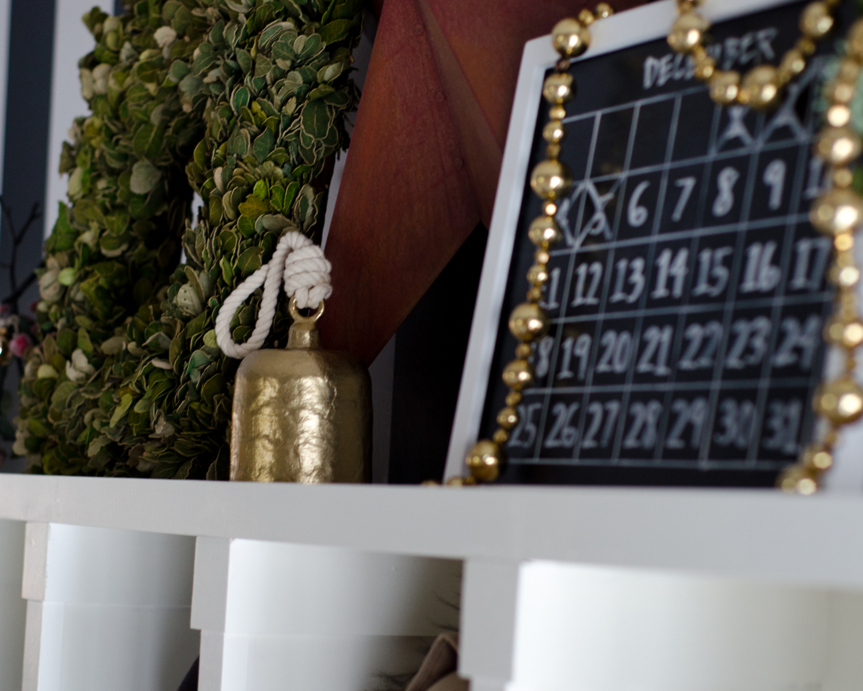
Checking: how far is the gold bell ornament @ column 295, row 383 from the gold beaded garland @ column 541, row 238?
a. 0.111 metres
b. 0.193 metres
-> b.
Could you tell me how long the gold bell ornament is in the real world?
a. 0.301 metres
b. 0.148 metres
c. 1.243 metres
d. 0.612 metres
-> b.
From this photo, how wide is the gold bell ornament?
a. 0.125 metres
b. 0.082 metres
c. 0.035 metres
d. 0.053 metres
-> b.
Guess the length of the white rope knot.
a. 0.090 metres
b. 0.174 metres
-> a.
